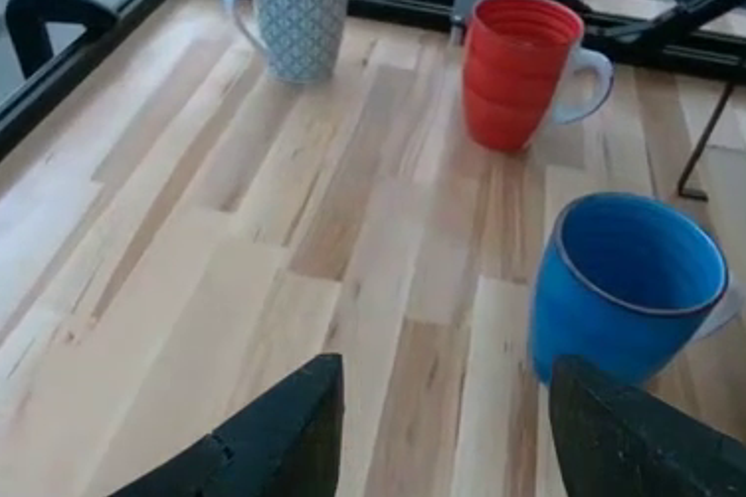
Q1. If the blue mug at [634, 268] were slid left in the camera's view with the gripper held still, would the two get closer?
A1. yes

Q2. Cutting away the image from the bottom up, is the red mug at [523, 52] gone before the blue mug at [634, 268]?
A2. no

